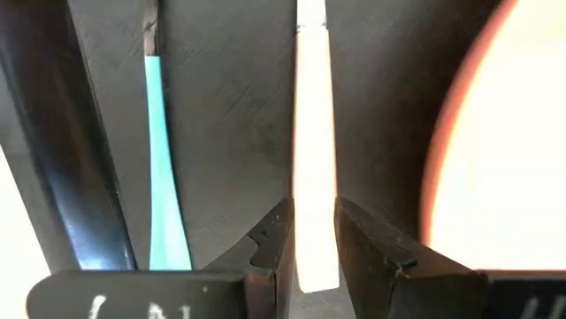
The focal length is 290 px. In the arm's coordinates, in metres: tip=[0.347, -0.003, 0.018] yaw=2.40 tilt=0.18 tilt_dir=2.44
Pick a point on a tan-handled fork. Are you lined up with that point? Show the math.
Tan-handled fork: at (314, 133)
Spot straight below the gripper: (307, 204)
Offset right in the image ≈ 0.005 m
Offset up in the image ≈ 0.027 m
Image right, in the arm's axes = (cos(yaw), sin(yaw)) = (cos(2.40), sin(2.40)) = (-0.737, 0.675)
Image up, in the arm's axes = (-sin(yaw), cos(yaw)) = (-0.675, -0.737)
Move = offset right × image right + offset up × image up = 0.005 × (-0.737, 0.675) + 0.027 × (-0.675, -0.737) = (-0.022, -0.017) m
New position = tip + move = (0.347, -0.003) + (-0.022, -0.017) = (0.325, -0.020) m
Distance to move = √((-0.022)² + (-0.017)²) = 0.028 m
Lined up (within 0.02 m)? 0.028 ≥ 0.02, so no
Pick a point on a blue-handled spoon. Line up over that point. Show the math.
Blue-handled spoon: at (158, 159)
Spot straight below the gripper: (307, 204)
Offset right in the image ≈ -0.058 m
Offset up in the image ≈ 0.016 m
Image right, in the arm's axes = (cos(yaw), sin(yaw)) = (cos(2.40), sin(2.40)) = (-0.737, 0.675)
Image up, in the arm's axes = (-sin(yaw), cos(yaw)) = (-0.675, -0.737)
Move = offset right × image right + offset up × image up = -0.058 × (-0.737, 0.675) + 0.016 × (-0.675, -0.737) = (0.032, -0.051) m
New position = tip + move = (0.347, -0.003) + (0.032, -0.051) = (0.379, -0.054) m
Distance to move = √(0.032² + (-0.051)²) = 0.060 m
Lined up already (within 0.02 m)? 0.060 ≥ 0.02, so no
